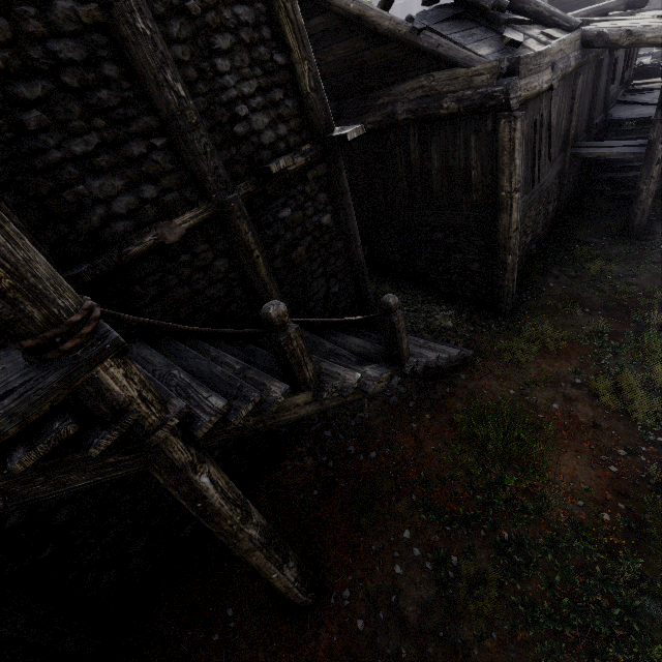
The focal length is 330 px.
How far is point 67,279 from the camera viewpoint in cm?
355

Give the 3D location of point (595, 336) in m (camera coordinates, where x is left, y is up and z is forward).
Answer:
(-6.18, -0.13, 7.74)

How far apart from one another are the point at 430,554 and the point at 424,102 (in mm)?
8845

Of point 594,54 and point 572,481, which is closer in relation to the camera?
point 572,481

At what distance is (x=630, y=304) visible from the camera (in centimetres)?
823

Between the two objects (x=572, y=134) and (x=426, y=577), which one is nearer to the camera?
(x=426, y=577)

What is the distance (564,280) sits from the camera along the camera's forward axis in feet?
30.9

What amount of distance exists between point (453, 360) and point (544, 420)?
2011mm

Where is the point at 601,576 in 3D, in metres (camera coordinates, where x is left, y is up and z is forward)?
(-3.71, -3.37, 4.54)

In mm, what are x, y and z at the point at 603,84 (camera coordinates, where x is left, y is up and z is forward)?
(-9682, 8763, 11758)

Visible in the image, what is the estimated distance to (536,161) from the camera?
8.13 meters

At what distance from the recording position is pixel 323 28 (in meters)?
7.95

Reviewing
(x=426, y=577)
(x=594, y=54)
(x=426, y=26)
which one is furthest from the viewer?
(x=594, y=54)

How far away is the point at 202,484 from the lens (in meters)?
3.01

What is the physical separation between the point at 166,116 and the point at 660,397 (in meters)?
9.20

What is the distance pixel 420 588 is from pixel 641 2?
17.4 meters

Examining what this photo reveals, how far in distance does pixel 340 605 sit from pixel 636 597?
394 cm

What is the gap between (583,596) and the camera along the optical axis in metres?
4.45

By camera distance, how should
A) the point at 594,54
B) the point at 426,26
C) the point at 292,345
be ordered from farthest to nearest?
the point at 594,54 → the point at 426,26 → the point at 292,345

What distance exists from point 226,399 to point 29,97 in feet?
11.7

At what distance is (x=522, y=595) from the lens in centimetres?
460

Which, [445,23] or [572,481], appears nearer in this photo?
[572,481]

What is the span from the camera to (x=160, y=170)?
4.19 meters
